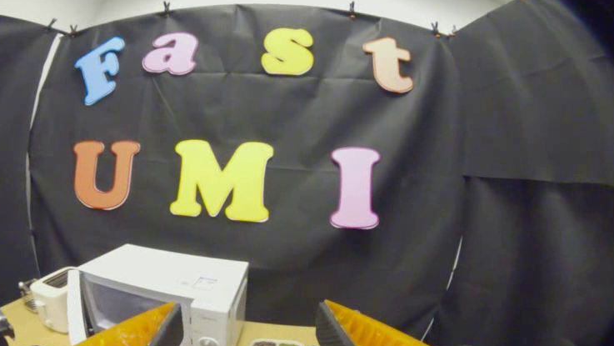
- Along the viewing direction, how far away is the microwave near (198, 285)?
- 53 cm
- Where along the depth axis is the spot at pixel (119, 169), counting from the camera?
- 83 cm
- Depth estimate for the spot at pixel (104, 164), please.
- 82 cm
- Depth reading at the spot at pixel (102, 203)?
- 81 cm
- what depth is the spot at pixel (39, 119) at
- 75 cm
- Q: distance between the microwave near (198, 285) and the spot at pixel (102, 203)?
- 64 cm
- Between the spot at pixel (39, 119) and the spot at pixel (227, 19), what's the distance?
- 103 cm
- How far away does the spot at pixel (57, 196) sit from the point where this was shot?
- 76 cm
